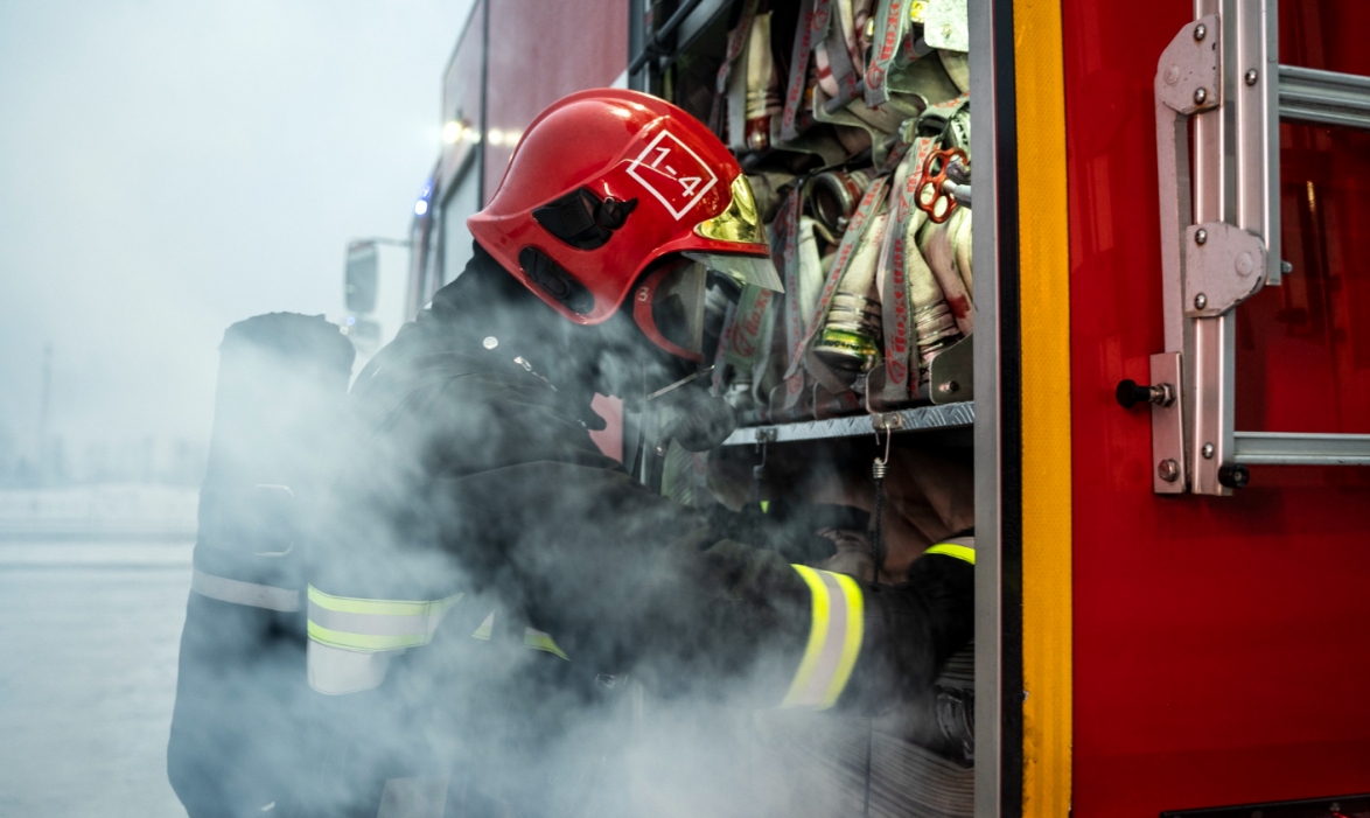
### How wide is the white square label on helmet located at x=673, y=173, so I know how far to open the claw (cm)?
8.5 cm.

### What's the red fire helmet located at x=624, y=214's width (cm)?
26.0 cm.

### How far apart, point to point, are the white square label on helmet located at x=673, y=173 and the red fire helmet located at x=624, y=214 (cm)?
7.4 cm.

### Find the distance between the helmet visor located at x=741, y=268 and the camera. [cm]
111.8 cm.

### The red fire helmet located at x=624, y=214 — depth (cm)?
107.8 cm.

